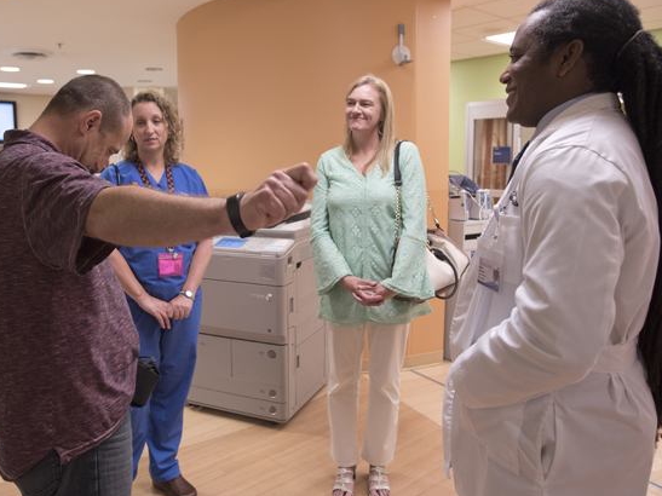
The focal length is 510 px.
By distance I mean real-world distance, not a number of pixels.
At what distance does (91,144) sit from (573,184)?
983 mm

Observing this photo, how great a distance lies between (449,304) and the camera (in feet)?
11.8

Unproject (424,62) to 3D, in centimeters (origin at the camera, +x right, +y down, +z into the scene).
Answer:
(59, -119, 325)

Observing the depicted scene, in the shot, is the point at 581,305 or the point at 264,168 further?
the point at 264,168

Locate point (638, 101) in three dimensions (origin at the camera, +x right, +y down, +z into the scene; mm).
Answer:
(549, -263, 912)

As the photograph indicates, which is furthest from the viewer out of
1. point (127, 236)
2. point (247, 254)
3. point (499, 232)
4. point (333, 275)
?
point (247, 254)

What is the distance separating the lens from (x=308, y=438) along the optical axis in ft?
8.51

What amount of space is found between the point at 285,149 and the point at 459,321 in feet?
8.39

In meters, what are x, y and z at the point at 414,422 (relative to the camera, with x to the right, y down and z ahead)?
(0.44, 0.93, 2.74)

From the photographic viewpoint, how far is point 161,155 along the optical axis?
205 centimetres

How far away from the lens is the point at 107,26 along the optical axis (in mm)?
4452

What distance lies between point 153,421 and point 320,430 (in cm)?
93

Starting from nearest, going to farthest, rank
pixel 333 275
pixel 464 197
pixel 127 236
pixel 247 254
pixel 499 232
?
pixel 127 236
pixel 499 232
pixel 333 275
pixel 247 254
pixel 464 197

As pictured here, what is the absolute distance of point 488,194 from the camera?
12.3ft

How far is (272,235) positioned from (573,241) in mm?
1966

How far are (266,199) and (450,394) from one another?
0.63 metres

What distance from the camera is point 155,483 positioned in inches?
84.8

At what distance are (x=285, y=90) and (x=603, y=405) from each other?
295 centimetres

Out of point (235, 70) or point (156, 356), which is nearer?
point (156, 356)

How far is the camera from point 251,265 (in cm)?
256

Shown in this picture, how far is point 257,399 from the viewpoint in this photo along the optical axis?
270cm

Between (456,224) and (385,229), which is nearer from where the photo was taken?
(385,229)

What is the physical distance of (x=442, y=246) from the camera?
2.21 m
